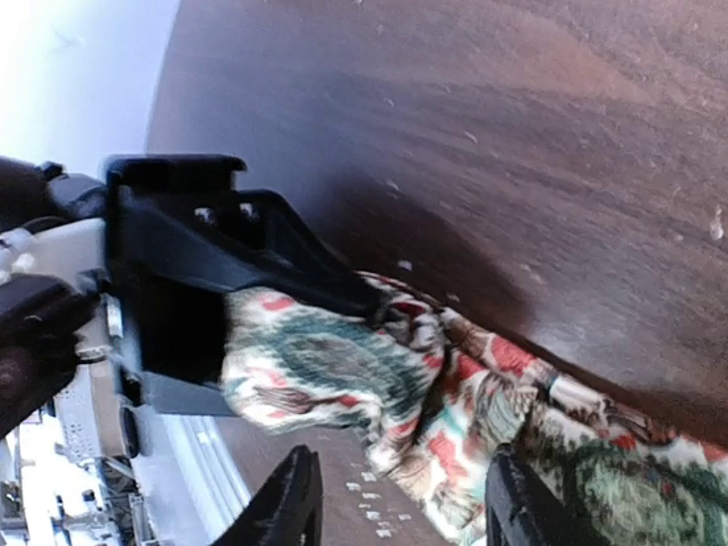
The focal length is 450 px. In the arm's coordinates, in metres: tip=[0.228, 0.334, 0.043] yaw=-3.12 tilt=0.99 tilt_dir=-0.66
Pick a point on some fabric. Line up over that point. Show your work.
Fabric: pixel (433, 388)
Where the gripper would land: (464, 444)
Gap right in the picture ≈ -0.013 m
Gap up in the picture ≈ 0.013 m
Picture right, in the arm's axes = (cos(yaw), sin(yaw)) = (cos(-3.12), sin(-3.12)) = (-1.000, -0.022)
Picture up, in the arm's axes = (-sin(yaw), cos(yaw)) = (0.022, -1.000)
Move = gap right · picture right + gap up · picture up = -0.013 · (-1.000, -0.022) + 0.013 · (0.022, -1.000) = (0.013, -0.013) m
Target = tip + move = (0.228, 0.334) + (0.013, -0.013) = (0.241, 0.321) m
Length of the move = √(0.013² + (-0.013)²) = 0.018 m
Lined up before the move (within 0.02 m)? 0.018 < 0.02, so yes
